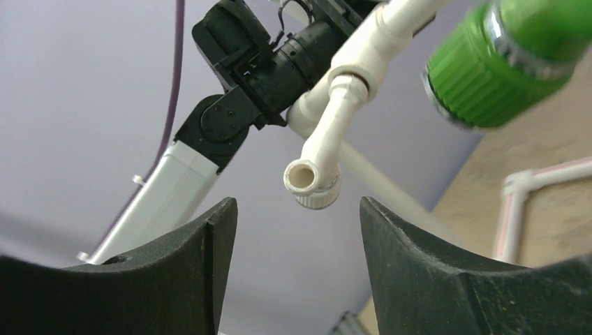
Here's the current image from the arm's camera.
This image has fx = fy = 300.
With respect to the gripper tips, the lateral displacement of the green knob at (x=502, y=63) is 6.4 cm to the right.
